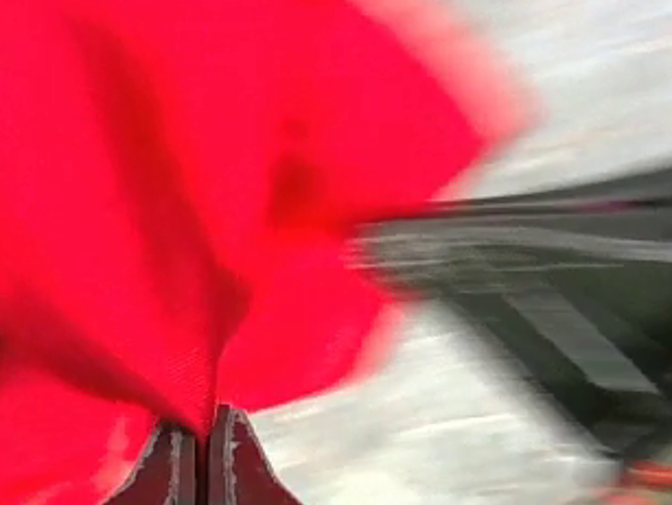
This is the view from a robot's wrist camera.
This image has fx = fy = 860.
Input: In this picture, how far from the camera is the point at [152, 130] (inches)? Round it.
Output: 9 in
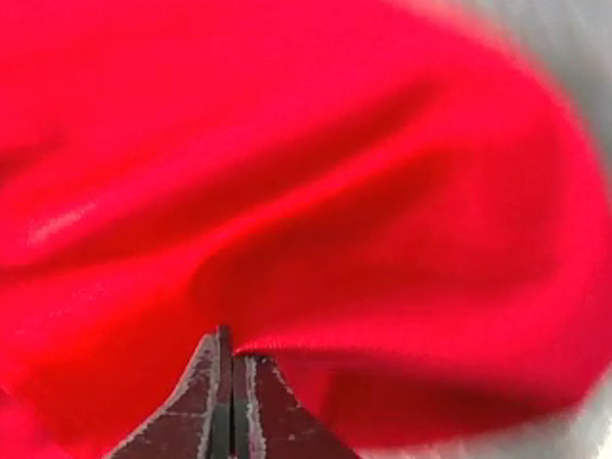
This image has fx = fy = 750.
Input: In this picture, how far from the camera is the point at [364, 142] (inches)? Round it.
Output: 8 in
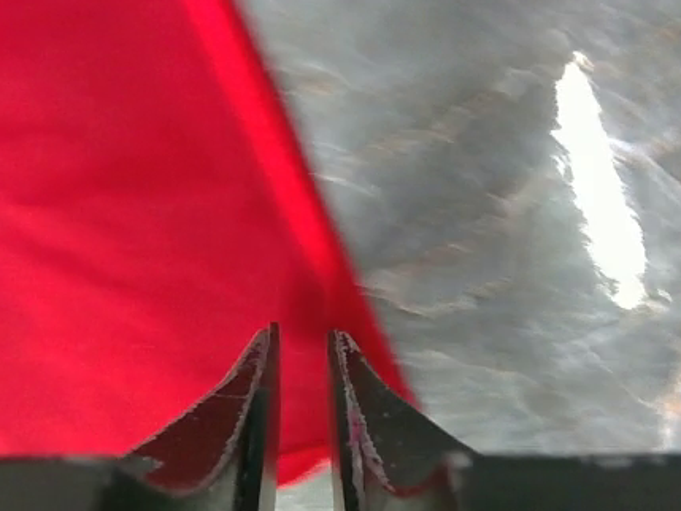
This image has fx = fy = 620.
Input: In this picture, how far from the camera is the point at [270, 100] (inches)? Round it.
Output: 5 in
